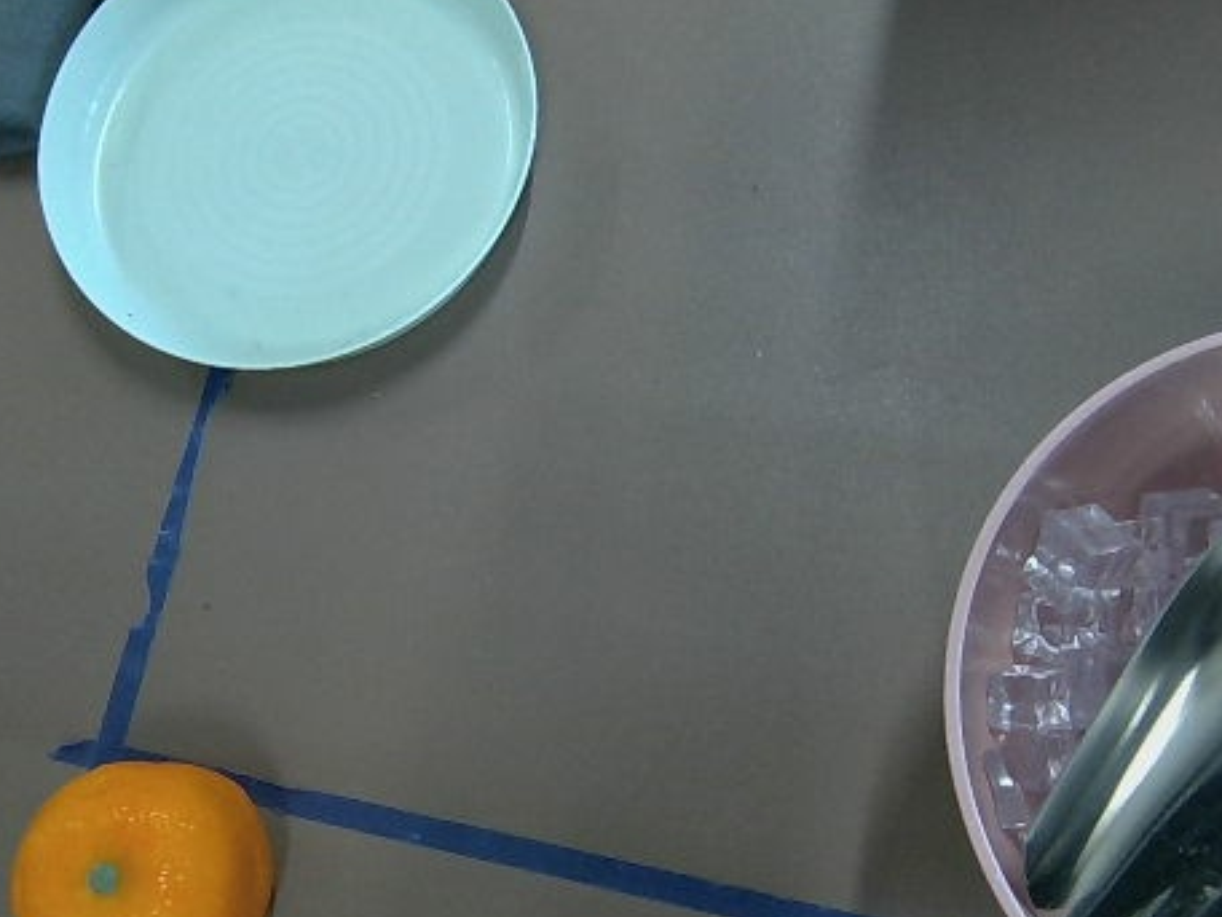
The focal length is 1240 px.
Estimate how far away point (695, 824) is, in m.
0.396
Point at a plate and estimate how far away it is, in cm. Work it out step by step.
Location: (288, 130)
Edges: (41, 148), (531, 148)
Size in the image = 531 - 41 = 490 px
Real size: about 18.4 cm
Depth = focal length * real size / size in the image = 1240 * 18.4 / 490 = 46.6 cm
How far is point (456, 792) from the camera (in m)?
0.407
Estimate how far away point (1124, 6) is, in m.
0.440
